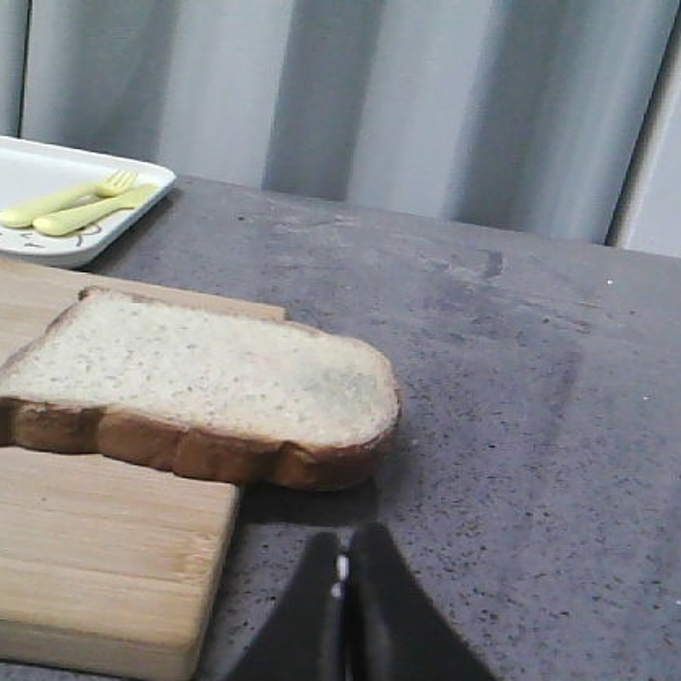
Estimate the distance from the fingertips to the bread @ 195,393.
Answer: ~17 cm.
